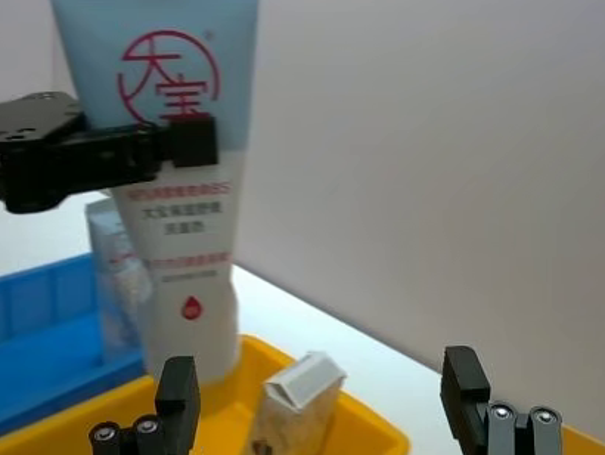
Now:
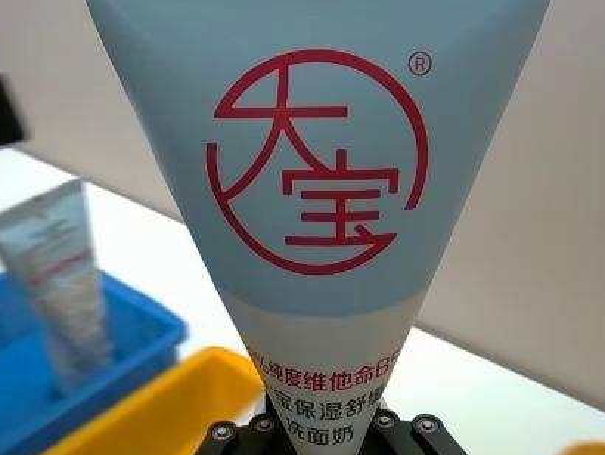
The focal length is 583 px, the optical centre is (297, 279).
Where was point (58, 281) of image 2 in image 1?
[129, 264]
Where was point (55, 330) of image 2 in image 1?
[117, 305]
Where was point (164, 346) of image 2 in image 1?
hidden
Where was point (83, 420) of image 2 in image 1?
[135, 377]
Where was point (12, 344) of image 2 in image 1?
[62, 323]
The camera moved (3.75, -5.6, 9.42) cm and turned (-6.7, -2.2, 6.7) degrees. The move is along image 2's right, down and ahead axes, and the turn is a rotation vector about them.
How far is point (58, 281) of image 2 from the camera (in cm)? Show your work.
In image 1: (129, 264)
Lens distortion: small
Without the rotation = (129, 264) rotated by (6.7, 2.2, -6.7) degrees = (147, 214)
Shift in x = 147 - 58 = 89 px
Pixels from centre = 147 - 297 = -150 px
Depth = (focal length * move right - pixels from centre * move ahead) / shift = (583 * 3.75 - (-150) * 9.42) / 89 = (2186.25 - (-1413)) / 89 = 3599.25 / 89 = 40.4 cm
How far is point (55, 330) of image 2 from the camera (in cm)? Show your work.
In image 1: (117, 305)
Lens distortion: small
Without the rotation = (117, 305) rotated by (6.7, 2.2, -6.7) degrees = (142, 256)
Shift in x = 142 - 55 = 87 px
Pixels from centre = 142 - 297 = -155 px
Depth = (focal length * move right - pixels from centre * move ahead) / shift = (583 * 3.75 - (-155) * 9.42) / 87 = (2186.25 - (-1460.1)) / 87 = 3646.35 / 87 = 41.9 cm
